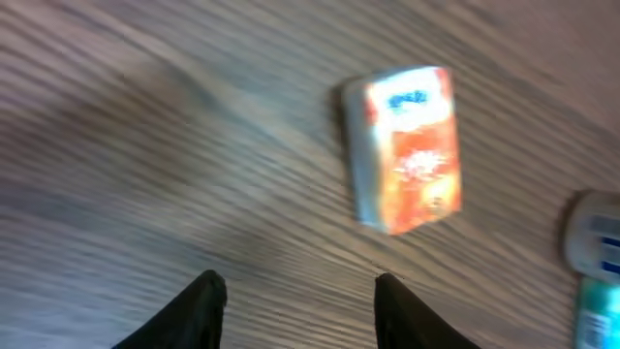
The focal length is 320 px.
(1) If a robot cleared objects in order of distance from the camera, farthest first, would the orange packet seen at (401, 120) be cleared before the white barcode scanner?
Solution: No
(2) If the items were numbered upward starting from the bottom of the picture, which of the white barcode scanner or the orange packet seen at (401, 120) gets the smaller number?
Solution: The white barcode scanner
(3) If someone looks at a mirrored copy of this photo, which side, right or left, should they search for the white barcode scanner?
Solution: Left
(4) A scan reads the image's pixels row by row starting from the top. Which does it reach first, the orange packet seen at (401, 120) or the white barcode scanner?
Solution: The orange packet
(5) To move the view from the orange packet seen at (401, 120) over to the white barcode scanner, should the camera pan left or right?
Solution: Right
